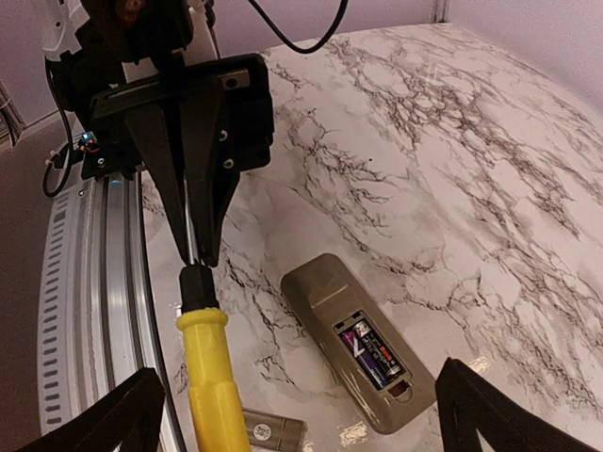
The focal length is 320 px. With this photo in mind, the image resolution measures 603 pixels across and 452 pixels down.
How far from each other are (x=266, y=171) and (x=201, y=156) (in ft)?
0.63

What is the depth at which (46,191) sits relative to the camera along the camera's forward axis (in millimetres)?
345

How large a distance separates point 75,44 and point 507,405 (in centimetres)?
43.4

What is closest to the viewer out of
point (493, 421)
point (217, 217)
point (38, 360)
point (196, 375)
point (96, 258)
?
point (493, 421)

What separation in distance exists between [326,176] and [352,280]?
12.5 centimetres

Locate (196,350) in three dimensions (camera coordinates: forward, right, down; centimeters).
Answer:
(9.7, -3.2, 4.1)

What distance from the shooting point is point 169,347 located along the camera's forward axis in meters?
0.22

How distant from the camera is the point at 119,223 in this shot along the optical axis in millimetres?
301

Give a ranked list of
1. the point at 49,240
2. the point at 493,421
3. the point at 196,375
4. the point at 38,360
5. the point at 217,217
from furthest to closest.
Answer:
the point at 49,240
the point at 38,360
the point at 217,217
the point at 196,375
the point at 493,421

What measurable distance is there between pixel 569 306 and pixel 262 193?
0.30 metres

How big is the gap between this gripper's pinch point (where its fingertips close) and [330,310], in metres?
0.11

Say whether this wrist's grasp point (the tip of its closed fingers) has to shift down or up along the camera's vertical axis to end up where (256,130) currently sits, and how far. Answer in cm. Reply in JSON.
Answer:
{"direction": "up", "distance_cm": 10.6}

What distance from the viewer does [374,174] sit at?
309mm

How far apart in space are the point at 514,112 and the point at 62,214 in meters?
0.61

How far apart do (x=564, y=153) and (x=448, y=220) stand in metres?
0.23

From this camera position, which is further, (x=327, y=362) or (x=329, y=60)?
(x=329, y=60)

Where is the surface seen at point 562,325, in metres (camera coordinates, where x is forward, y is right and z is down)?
(0.191, 0.216, 0.082)

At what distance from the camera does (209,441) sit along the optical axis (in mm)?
80

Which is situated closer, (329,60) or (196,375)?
(196,375)

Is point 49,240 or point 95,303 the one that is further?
point 49,240

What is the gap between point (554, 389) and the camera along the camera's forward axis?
163mm

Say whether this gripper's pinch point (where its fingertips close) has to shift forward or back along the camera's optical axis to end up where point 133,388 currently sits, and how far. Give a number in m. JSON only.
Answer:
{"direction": "back", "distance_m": 0.018}

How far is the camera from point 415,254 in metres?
0.25

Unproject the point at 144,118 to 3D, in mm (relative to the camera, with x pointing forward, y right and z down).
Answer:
(136, -70, -49)

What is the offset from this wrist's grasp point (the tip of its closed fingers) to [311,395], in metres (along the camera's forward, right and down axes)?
(0.098, 0.009, 0.060)

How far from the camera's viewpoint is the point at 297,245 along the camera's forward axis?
0.27 m

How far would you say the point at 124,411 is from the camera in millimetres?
68
